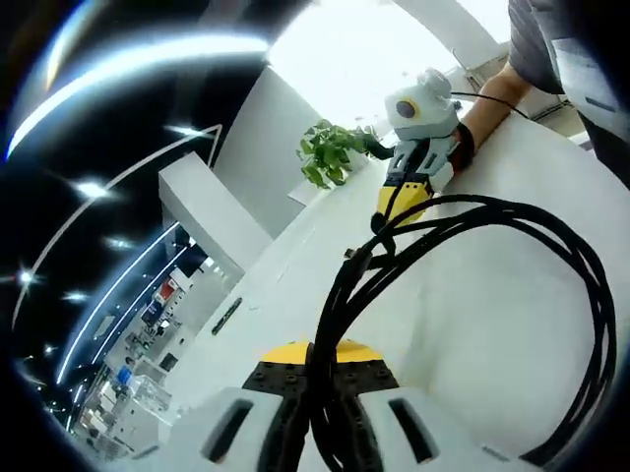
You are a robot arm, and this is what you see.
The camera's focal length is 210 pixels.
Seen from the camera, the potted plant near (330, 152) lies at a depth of 0.88 m.
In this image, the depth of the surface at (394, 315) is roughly 0.15 m.
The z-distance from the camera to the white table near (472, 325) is 0.09 m.
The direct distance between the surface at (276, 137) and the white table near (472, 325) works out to 3.17 m.
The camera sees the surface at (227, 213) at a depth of 2.76 m.
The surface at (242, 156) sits 3.24 m from the camera.
